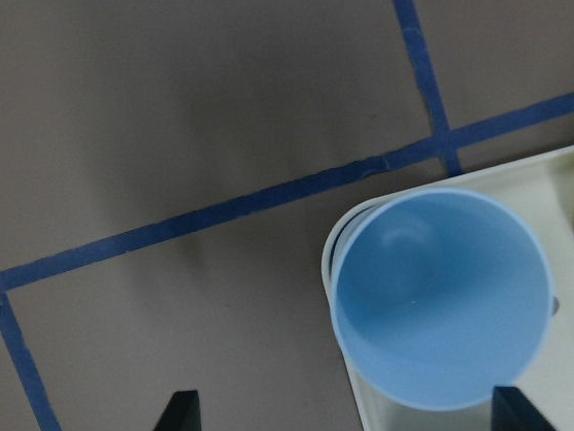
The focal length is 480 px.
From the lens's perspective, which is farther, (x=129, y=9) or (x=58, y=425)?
(x=58, y=425)

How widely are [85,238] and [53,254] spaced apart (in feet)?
0.056

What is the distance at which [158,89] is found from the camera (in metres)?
0.220

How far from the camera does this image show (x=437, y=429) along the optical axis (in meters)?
0.238

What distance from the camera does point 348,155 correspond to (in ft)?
0.732

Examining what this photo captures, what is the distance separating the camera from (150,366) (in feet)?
0.774

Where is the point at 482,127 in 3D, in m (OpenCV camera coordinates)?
(0.092, -0.041, 0.221)

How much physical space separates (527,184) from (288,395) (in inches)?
6.11

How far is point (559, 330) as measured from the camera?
0.763 ft

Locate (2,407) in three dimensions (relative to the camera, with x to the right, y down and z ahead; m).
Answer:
(-0.141, 0.095, 0.239)

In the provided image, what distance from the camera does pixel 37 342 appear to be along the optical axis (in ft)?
0.769

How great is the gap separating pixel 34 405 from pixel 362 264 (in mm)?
176

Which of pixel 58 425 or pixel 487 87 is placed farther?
pixel 58 425

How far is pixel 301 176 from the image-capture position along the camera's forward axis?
0.224m

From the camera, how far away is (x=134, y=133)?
0.222 metres

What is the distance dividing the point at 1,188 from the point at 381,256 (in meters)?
0.180

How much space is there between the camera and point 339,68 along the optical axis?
0.218m

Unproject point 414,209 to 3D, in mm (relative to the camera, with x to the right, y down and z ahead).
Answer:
(60, -3, 222)

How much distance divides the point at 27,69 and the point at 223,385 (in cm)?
17.3

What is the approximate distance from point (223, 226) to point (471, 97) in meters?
0.131
